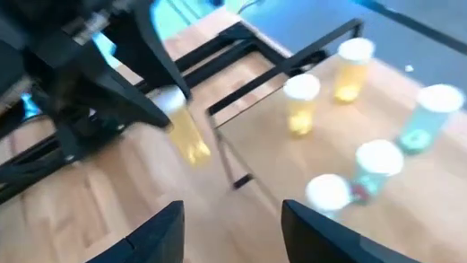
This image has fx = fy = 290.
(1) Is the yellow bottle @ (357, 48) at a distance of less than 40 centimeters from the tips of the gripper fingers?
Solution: Yes
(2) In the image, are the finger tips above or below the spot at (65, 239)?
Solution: In the image, the finger tips are above the spot at (65, 239).
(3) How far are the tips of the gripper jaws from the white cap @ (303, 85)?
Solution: Close to 18.0 centimeters.
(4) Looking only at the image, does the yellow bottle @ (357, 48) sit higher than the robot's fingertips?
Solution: Yes.
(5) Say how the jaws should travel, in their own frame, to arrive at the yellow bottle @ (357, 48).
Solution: It's 12.1 centimeters to the right, 5.9 centimeters up and 18.3 centimeters forward in the gripper's frame.
